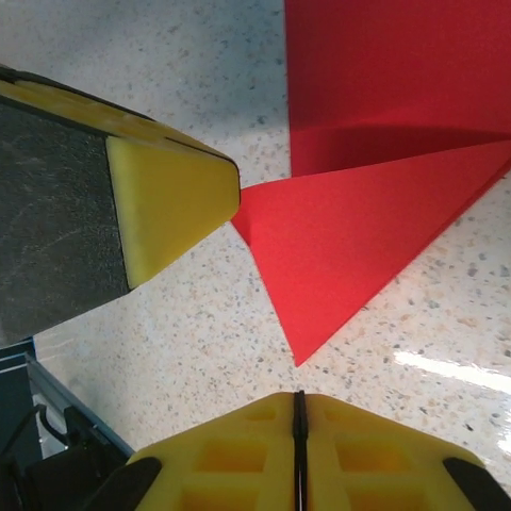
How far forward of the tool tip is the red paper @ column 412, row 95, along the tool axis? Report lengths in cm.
7.8

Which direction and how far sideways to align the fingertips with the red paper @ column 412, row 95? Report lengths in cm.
right: 3.7

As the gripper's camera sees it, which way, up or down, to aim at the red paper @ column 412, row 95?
up

